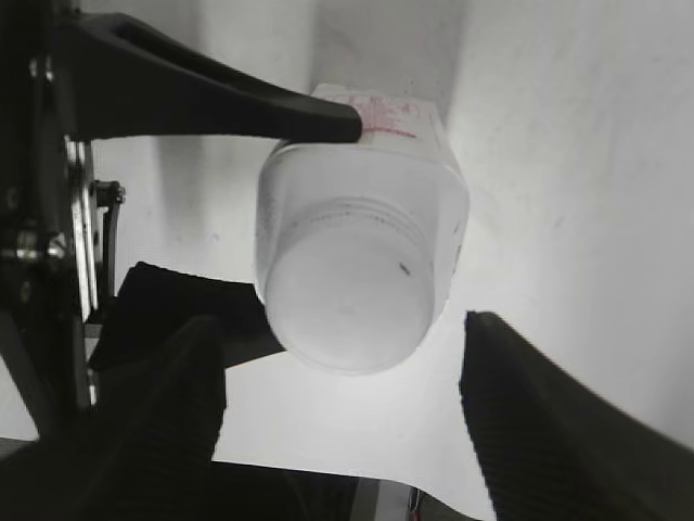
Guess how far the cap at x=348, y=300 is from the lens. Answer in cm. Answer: 11.9 centimetres
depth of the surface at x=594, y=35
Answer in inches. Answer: 8.0 inches
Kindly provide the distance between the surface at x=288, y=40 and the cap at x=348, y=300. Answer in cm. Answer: 13.5 centimetres
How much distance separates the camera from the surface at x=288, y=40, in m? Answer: 0.214 metres
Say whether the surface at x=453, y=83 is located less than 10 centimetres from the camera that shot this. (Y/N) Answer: N
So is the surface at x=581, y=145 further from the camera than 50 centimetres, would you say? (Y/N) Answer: N
